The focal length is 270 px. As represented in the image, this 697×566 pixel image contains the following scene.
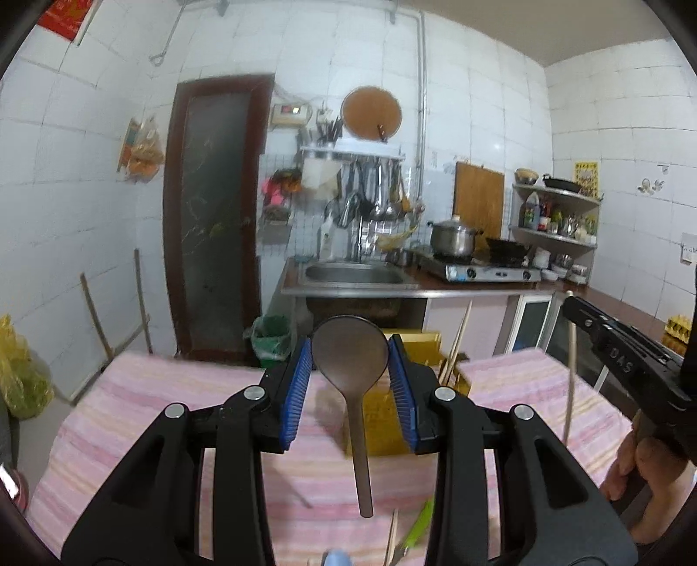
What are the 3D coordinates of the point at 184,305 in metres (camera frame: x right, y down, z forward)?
(-1.084, 0.184, 1.535)

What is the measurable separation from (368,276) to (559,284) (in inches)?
52.46

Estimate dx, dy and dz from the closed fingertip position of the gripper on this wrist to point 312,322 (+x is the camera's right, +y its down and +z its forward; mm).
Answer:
(-163, 169, 1067)

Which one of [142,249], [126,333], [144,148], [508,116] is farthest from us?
[508,116]

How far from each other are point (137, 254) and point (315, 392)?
1.643 m

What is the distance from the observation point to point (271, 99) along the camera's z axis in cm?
127.7

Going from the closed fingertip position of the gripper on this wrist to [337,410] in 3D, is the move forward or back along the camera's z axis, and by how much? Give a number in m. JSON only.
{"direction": "forward", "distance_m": 0.276}

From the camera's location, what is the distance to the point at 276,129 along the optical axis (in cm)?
133.4

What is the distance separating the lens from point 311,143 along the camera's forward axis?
1.337 meters

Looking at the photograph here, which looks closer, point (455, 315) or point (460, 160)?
point (455, 315)

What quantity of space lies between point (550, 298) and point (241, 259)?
1876mm

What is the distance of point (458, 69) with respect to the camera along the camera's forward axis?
4.516 feet

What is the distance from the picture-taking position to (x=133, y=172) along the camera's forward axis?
3.689 ft

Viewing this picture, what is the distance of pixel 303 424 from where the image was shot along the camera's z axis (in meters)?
0.365

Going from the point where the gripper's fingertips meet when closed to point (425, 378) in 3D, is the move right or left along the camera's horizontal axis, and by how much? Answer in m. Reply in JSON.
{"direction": "right", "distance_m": 0.027}

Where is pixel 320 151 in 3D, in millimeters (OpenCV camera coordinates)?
(-152, -681, 1343)

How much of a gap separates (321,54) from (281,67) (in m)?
0.264

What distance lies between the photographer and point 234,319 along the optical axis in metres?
1.621

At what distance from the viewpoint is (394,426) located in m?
0.299

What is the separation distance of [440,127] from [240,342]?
1937 mm

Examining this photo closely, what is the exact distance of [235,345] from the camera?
5.486 ft

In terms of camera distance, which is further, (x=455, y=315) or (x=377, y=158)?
(x=377, y=158)

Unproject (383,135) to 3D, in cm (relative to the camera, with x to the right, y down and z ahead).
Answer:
(20.5, -84.1, 142.6)

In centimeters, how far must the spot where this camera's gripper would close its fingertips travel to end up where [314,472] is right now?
26.9

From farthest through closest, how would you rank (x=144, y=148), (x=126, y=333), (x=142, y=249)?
(x=142, y=249)
(x=126, y=333)
(x=144, y=148)

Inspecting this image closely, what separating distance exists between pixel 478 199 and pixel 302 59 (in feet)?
4.785

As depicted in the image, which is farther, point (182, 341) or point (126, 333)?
point (182, 341)
